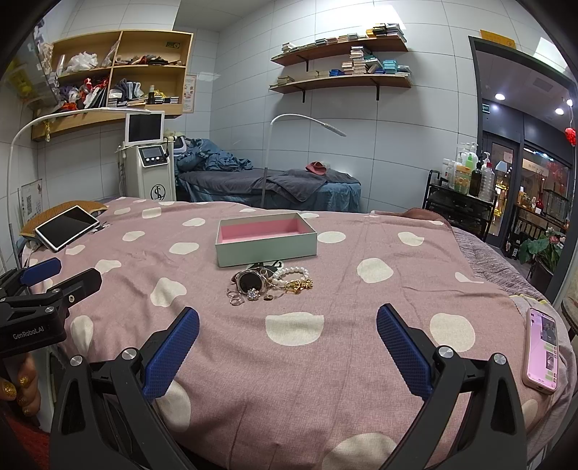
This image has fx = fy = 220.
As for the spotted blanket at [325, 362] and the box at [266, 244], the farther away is the box.
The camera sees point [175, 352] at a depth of 8cm.
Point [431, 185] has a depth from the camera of 82cm.
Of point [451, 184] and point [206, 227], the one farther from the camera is point [451, 184].
